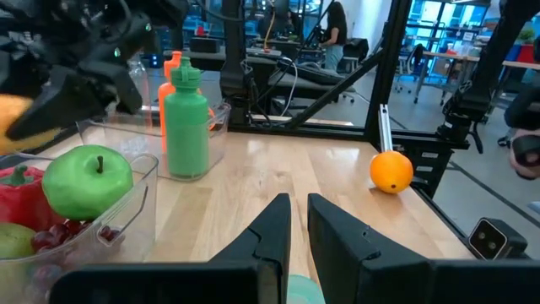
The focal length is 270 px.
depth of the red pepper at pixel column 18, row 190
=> Roughly 28.7 centimetres.
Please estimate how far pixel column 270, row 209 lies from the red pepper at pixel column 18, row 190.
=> Roughly 33.4 centimetres.
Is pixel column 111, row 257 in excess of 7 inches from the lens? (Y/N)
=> Y.
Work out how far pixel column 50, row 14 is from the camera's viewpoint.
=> Roughly 25.9 centimetres.
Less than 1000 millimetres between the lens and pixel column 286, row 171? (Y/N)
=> Y.
